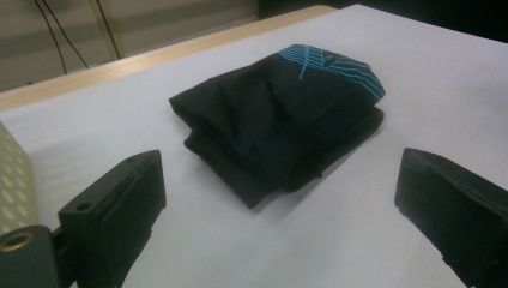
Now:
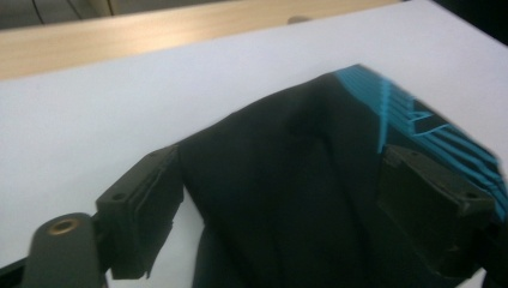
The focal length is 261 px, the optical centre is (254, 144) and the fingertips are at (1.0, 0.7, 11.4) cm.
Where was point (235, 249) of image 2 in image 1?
[209, 126]
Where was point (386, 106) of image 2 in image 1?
[307, 59]
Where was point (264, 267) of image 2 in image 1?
[225, 130]
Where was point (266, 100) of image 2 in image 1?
[230, 69]
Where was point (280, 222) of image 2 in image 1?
[235, 113]
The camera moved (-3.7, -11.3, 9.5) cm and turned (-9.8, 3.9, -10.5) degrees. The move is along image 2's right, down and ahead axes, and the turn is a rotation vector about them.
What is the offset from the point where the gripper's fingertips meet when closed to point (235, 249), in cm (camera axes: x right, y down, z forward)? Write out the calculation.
Match in image 1: (209, 126)
Lens distortion: small
Corrected for the turn = (209, 126) rotated by (9.8, -3.9, 10.5) degrees = (197, 70)
Disparity in y = 70 - 249 = -179 px
Pixels from centre = 70 - 144 = -74 px
Depth = (focal length · move down - pixels from centre · move ahead) / disparity = (261 · (-11.3) - (-74) · 9.5) / (-179) = (-2949.3 - (-703)) / (-179) = -2246.3 / (-179) = 12.5 cm
Right of the camera = (x - centre x) · depth / focal length = (235 - 254) · 12.5 / 261 = -0.9 cm
Down from the camera = (y - centre y) · depth / focal length = (249 - 144) · 12.5 / 261 = 5.0 cm
From the fingertips = (right, down, depth) - fingertips = (-0.9, 5.0, 12.5) - (1.0, 0.7, 11.4) = (-1.9, 4.3, 1.1) cm
Between the fingers? no
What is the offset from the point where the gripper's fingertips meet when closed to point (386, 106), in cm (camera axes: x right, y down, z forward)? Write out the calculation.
Match in image 1: (307, 59)
Lens distortion: small
Corrected for the turn = (307, 59) rotated by (9.8, -3.9, 10.5) degrees = (311, 19)
Disparity in y = 19 - 106 = -87 px
Pixels from centre = 19 - 144 = -125 px
Depth = (focal length · move down - pixels from centre · move ahead) / disparity = (261 · (-11.3) - (-125) · 9.5) / (-87) = (-2949.3 - (-1187.5)) / (-87) = -1761.8 / (-87) = 20.3 cm
Right of the camera = (x - centre x) · depth / focal length = (386 - 254) · 20.3 / 261 = 10.3 cm
Down from the camera = (y - centre y) · depth / focal length = (106 - 144) · 20.3 / 261 = -3.0 cm
From the fingertips = (right, down, depth) - fingertips = (10.3, -3.0, 20.3) - (1.0, 0.7, 11.4) = (9.3, -3.7, 8.9) cm
Between the fingers? no
